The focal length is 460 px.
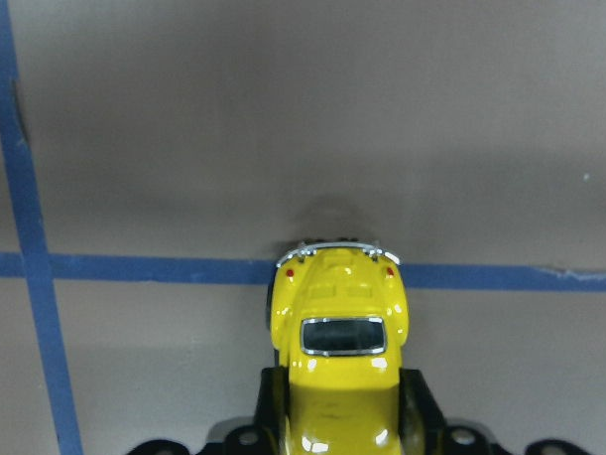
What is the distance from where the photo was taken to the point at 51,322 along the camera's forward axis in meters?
0.177

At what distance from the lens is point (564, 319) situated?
0.173m

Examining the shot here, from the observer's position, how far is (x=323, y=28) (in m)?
0.142

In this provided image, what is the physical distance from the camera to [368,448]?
0.136 meters

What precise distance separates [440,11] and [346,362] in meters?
0.110

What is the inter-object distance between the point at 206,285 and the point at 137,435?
78 millimetres

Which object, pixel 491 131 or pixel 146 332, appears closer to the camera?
pixel 491 131

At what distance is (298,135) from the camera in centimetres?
15.3

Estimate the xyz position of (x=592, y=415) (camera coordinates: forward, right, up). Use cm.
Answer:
(18.7, 11.9, -7.7)

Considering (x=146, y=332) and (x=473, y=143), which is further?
(x=146, y=332)

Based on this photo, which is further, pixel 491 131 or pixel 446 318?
pixel 446 318

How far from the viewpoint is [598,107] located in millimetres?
149

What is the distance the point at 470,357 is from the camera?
7.05 inches

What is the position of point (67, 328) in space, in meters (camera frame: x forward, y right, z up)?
(0.178, -0.091, -0.039)

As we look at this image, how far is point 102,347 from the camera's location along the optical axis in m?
0.180

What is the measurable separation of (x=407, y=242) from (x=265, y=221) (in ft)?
0.168

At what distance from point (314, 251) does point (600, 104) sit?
10.4 cm

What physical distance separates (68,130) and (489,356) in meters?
0.174

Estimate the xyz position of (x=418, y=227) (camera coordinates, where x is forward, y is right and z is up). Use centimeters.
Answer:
(16.2, 4.1, 0.0)

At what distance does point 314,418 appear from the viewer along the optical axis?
0.138 m

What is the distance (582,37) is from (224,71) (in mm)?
112
